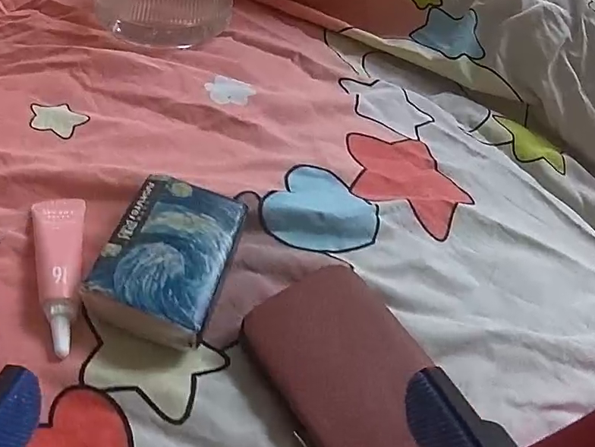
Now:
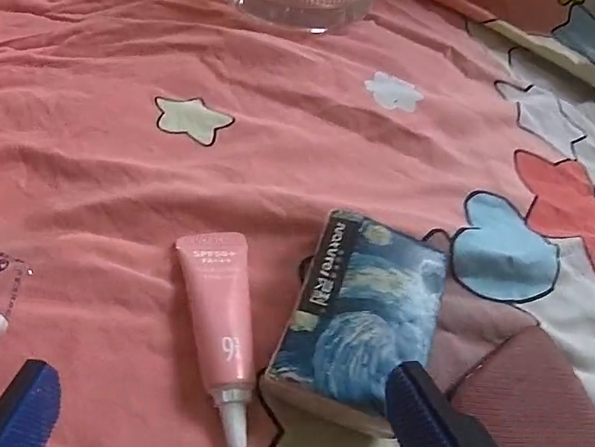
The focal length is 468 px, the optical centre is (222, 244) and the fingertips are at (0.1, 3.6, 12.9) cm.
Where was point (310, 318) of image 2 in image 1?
[116, 247]
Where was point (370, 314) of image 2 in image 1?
[164, 244]
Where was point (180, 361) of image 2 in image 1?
[27, 291]
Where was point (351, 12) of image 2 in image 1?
[211, 30]
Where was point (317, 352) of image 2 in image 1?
[117, 270]
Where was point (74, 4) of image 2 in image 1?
out of view
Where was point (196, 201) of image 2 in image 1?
[49, 176]
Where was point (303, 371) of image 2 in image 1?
[106, 284]
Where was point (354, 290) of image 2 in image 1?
[153, 227]
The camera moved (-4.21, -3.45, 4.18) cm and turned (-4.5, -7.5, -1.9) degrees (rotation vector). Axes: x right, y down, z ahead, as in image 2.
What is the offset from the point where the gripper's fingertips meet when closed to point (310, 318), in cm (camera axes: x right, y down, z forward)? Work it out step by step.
Match in image 1: (116, 247)
Lens distortion: small
Corrected for the turn = (116, 247) rotated by (4.5, 7.5, 1.9) degrees = (179, 208)
Disparity in x = 179 - 310 = -131 px
Pixels from centre = 179 - 222 = -43 px
Depth = (focal length * move right - pixels from centre * move ahead) / disparity = (468 * (-4.21) - (-43) * 4.18) / (-131) = (-1970.28 - (-179.74)) / (-131) = -1790.54 / (-131) = 13.7 cm
Right of the camera = (x - centre x) * depth / focal length = (310 - 222) * 13.7 / 468 = 2.6 cm
Down from the camera = (y - centre y) * depth / focal length = (318 - 244) * 13.7 / 468 = 2.2 cm
Offset = (right, down, depth) - fingertips = (2.6, 2.2, 13.7) - (0.1, 3.6, 12.9) = (2.5, -1.4, 0.8) cm
Would the fingertips close on that exact spot? maybe
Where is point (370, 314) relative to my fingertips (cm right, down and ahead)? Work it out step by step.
Match in image 1: (164, 244)
Lens distortion: small
Corrected for the turn = (164, 244) rotated by (4.5, 7.5, 1.9) degrees = (226, 206)
Disparity in x = 226 - 370 = -144 px
Pixels from centre = 226 - 222 = 4 px
Depth = (focal length * move right - pixels from centre * move ahead) / disparity = (468 * (-4.21) - 4 * 4.18) / (-144) = (-1970.28 - 16.72) / (-144) = -1987 / (-144) = 13.8 cm
Right of the camera ≈ 4.6 cm
Down from the camera ≈ 2.2 cm
Offset = (right, down, depth) - fingertips = (4.6, 2.2, 13.8) - (0.1, 3.6, 12.9) = (4.5, -1.4, 0.9) cm
Would the fingertips close on that exact spot? maybe
